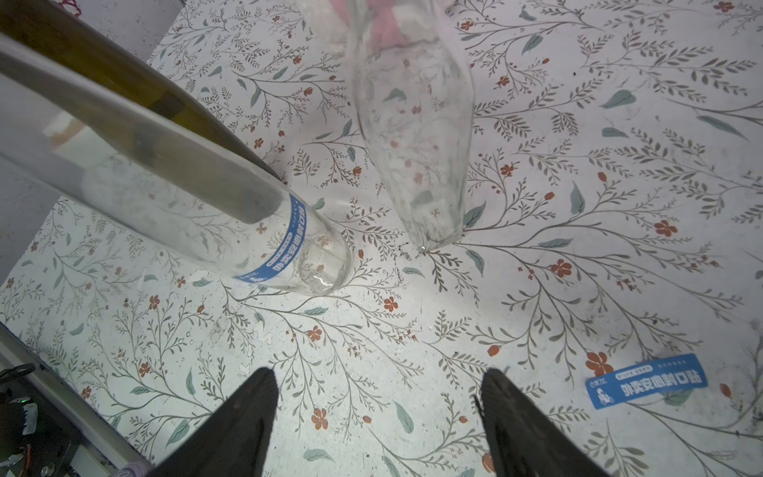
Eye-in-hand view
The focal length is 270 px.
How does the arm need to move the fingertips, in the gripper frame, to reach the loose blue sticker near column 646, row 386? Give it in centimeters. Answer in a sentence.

I'd say 20.9 centimeters right, 10.5 centimeters down and 7.6 centimeters forward.

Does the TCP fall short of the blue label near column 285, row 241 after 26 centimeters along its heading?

No.

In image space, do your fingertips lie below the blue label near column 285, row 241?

Yes.

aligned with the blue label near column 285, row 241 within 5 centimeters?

No.

